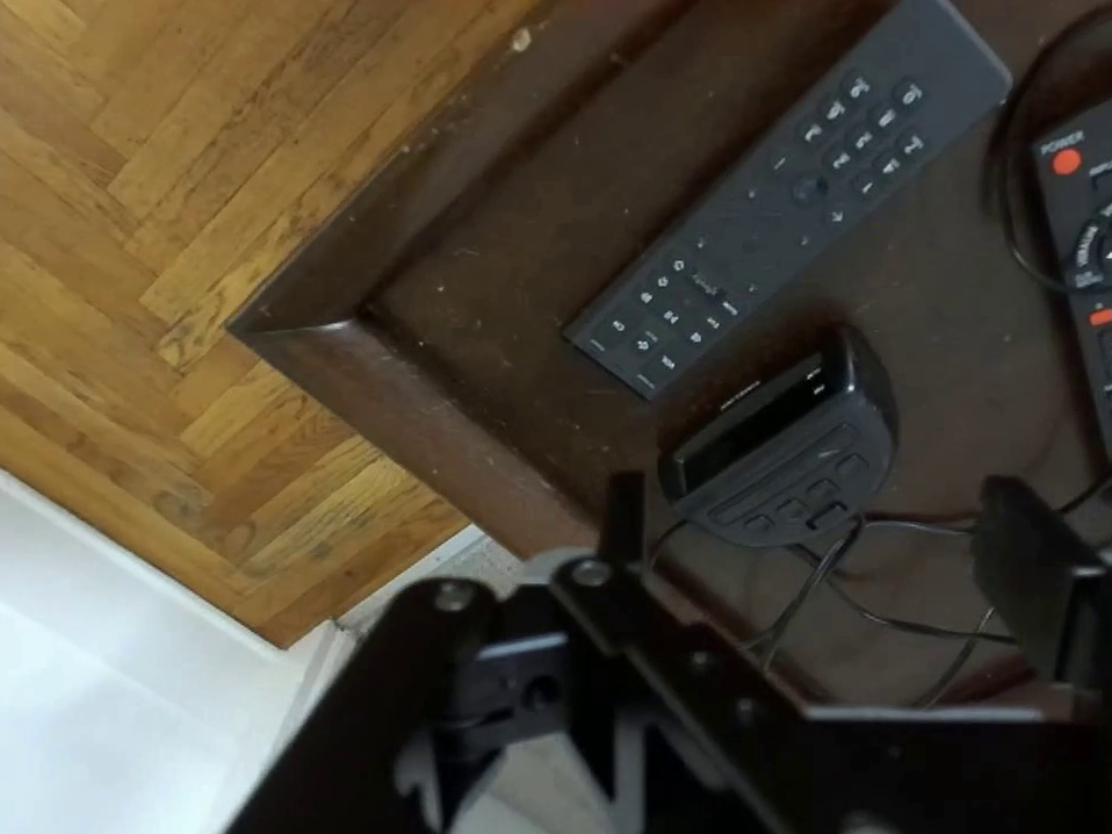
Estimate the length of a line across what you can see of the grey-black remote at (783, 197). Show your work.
True span ≈ 4.4 cm
Edges: (745, 154), (826, 247)
Span in the image = sqrt((826 - 745)^2 + (247 - 154)^2) = 123 px
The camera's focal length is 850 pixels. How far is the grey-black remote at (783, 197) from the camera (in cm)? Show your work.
Depth = focal length * true span / span in the image = 850 * 4.4 / 123 = 30.4 cm
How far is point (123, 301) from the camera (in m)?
1.151
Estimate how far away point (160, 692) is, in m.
1.343
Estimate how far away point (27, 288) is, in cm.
115.0
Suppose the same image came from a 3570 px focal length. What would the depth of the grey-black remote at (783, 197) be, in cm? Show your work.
Depth = focal length * true span / span in the image = 3570 * 4.4 / 123 = 127.7 cm
